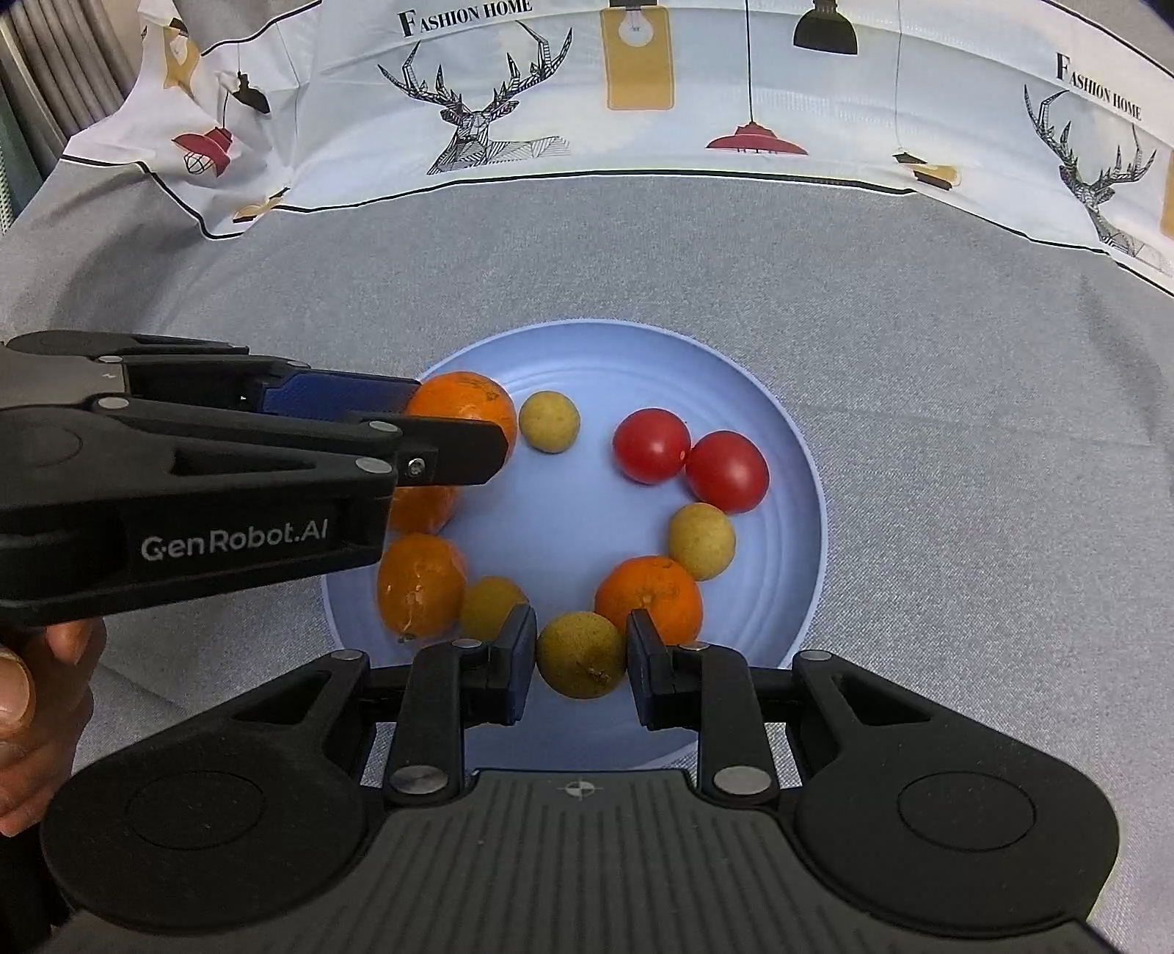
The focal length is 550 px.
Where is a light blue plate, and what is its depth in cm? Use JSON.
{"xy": [778, 412], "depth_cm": 21.4}
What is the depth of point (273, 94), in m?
0.400
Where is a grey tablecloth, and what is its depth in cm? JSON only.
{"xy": [954, 366], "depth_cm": 24.2}
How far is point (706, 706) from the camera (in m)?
0.077
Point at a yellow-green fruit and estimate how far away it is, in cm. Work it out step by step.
Location: (581, 654)
Opposite edges: (581, 611), (581, 699)
Size in pixels = 699 - 611 = 88 px
Physical size ≈ 2.2 cm
Depth = focal length * physical size / size in pixels = 550 * 2.2 / 88 = 13.8 cm
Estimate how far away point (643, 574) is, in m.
0.183
